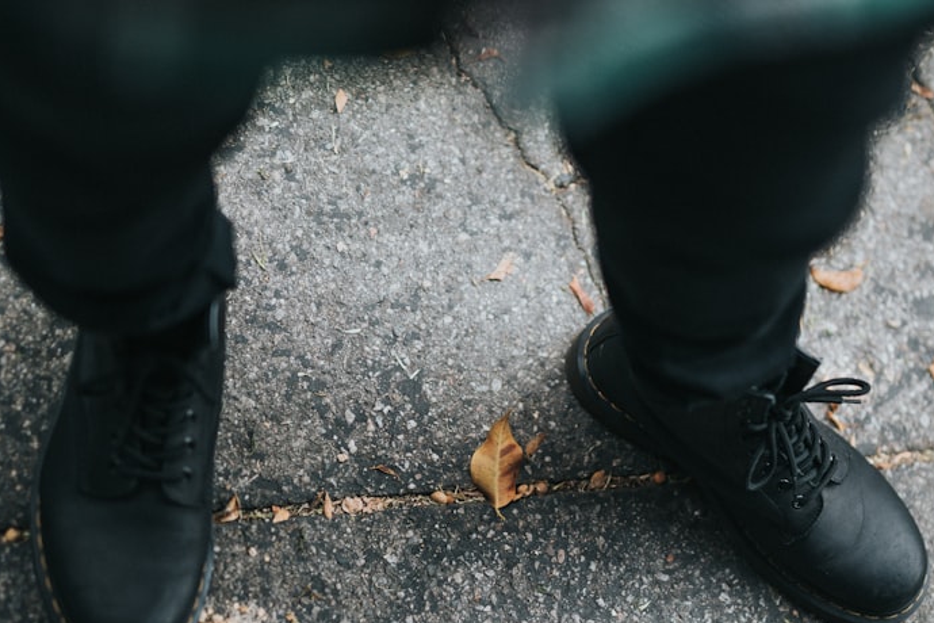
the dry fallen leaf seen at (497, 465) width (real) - 35 millimetres
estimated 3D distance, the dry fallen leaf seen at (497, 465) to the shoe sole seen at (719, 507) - 157 millimetres
